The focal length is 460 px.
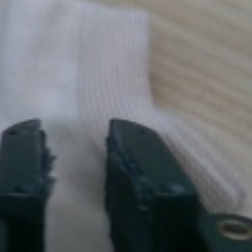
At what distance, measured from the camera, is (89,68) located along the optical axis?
10.8 centimetres

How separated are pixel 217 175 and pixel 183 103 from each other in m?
0.029

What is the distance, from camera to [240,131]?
0.126 meters

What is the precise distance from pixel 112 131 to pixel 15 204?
0.098 feet

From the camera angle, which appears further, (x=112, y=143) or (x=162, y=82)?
(x=162, y=82)

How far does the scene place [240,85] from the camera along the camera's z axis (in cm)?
13.4

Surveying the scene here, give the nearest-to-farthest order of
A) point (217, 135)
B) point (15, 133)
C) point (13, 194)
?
point (13, 194) < point (15, 133) < point (217, 135)

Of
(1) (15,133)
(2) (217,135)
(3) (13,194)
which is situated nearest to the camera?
(3) (13,194)

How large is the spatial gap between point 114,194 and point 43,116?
0.027 meters

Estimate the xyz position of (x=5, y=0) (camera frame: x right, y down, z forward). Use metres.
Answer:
(-0.034, -0.035, 0.125)

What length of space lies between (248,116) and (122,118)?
42mm

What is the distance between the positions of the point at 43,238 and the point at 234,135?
6.9 cm

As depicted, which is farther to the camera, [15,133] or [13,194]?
[15,133]

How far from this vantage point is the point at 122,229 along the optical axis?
0.084m

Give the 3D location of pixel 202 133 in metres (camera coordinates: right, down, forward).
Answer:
(0.019, 0.002, 0.127)

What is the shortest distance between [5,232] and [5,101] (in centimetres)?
5.3

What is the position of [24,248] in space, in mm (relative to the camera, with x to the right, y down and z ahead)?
(-16, 19, 70)

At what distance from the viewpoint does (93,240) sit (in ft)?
0.306

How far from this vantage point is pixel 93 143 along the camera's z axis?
0.324 feet

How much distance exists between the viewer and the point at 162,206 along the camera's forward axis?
2.83 inches

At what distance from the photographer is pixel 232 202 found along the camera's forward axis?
111 mm

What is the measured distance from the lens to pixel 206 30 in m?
0.145
